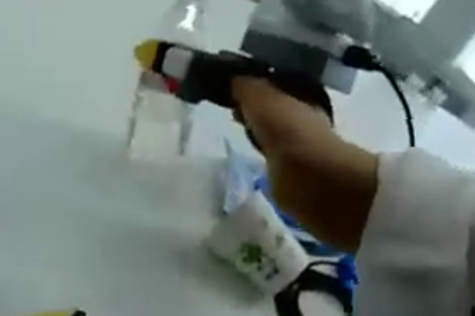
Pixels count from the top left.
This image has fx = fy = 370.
Q: Grasp planning: width of the white cup @ x=251, y=237? Reply in plain English.
A: Roughly 79 millimeters.
Q: I want to know how far the white cup @ x=251, y=237 is from the camera. Reply in plain English.
A: I'd say 308 millimeters.
